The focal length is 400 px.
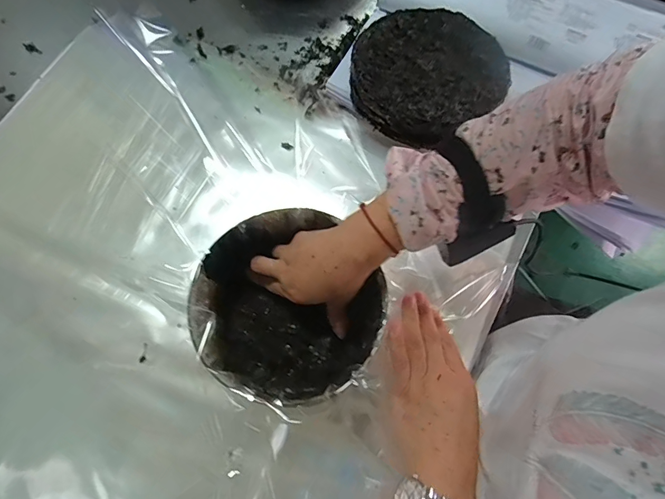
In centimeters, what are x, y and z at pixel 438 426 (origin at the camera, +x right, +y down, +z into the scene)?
(9.1, 15.2, 34.5)

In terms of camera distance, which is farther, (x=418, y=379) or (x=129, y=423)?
(x=129, y=423)

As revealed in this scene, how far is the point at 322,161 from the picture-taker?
54.9cm

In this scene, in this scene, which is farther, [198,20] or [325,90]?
[198,20]

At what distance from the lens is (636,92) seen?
0.804ft

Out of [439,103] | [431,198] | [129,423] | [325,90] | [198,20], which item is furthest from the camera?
[198,20]

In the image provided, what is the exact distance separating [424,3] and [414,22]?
9.0cm

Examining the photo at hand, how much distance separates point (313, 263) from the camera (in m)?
0.382

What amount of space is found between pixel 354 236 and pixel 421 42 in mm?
368

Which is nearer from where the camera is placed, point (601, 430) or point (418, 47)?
point (601, 430)

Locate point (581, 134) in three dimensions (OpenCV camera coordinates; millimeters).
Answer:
(172, -79, 283)

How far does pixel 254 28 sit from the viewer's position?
674 mm

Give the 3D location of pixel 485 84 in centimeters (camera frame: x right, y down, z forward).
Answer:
(20.3, -21.8, 54.0)

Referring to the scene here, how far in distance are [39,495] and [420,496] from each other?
0.411m

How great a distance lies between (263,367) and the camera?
431 mm

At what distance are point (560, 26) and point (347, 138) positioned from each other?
36.6 cm

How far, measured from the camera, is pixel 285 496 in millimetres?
460

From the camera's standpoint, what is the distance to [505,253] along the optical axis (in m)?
0.520

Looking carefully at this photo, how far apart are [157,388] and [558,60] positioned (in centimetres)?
71.7

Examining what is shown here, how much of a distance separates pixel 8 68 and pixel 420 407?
79.2 centimetres

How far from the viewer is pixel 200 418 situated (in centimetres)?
47.9

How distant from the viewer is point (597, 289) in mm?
618

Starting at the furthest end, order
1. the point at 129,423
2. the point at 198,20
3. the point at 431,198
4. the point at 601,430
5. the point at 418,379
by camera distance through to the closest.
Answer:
the point at 198,20, the point at 129,423, the point at 418,379, the point at 431,198, the point at 601,430
